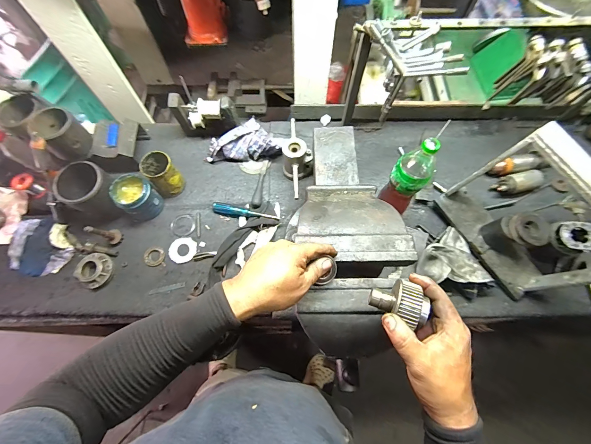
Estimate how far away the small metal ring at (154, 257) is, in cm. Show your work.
Opposite edges: (143, 257), (165, 257)
Physical size across the line of sight: about 5.6 cm
Size in the image = 165 - 143 = 22 px
Focal length: about 280 px
Depth = focal length * physical size / size in the image = 280 * 5.6 / 22 = 71.3 cm
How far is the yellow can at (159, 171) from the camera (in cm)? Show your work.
Opposite edges: (145, 154), (181, 193)
Physical size across the line of sight: about 14.2 cm
Size in the image = sqrt((181 - 145)^2 + (193 - 154)^2) = 53 px
Depth = focal length * physical size / size in the image = 280 * 14.2 / 53 = 75.0 cm
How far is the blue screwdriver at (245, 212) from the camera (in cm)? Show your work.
Opposite edges: (212, 206), (279, 220)
Physical size across the line of sight: about 18.5 cm
Size in the image = sqrt((279 - 212)^2 + (220 - 206)^2) = 68 px
Depth = focal length * physical size / size in the image = 280 * 18.5 / 68 = 76.2 cm
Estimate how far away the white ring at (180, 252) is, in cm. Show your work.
Opposite edges: (168, 250), (197, 250)
Physical size across the line of sight: about 7.7 cm
Size in the image = 197 - 168 = 29 px
Depth = focal length * physical size / size in the image = 280 * 7.7 / 29 = 74.3 cm
